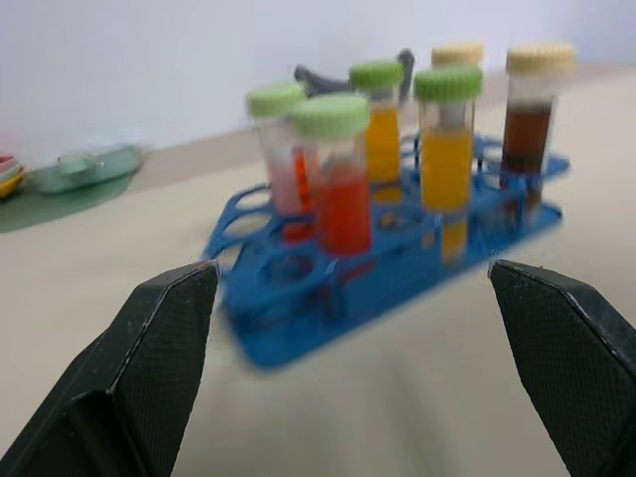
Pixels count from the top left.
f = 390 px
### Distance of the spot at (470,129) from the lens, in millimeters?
201 mm

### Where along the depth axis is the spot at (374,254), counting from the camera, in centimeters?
20.7 cm

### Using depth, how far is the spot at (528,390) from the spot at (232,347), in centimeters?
16.2 cm

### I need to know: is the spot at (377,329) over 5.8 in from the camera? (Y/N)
Y

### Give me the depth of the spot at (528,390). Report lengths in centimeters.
8.5 cm

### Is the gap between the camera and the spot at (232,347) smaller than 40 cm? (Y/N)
Y

